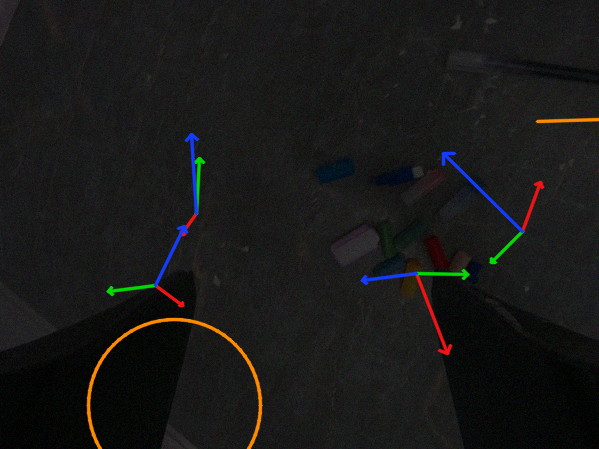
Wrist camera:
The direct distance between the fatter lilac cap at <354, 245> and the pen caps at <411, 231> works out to 5.1 cm.
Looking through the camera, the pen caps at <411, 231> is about 34.5 cm away.
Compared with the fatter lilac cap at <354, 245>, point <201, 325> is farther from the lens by 7.5 cm.
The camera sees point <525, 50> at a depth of 30.4 cm.
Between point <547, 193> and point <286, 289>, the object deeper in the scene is point <286, 289>.
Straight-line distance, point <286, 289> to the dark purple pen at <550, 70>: 28.9 cm.
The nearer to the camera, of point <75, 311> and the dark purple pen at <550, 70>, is the dark purple pen at <550, 70>.
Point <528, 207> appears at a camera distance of 32.6 cm.
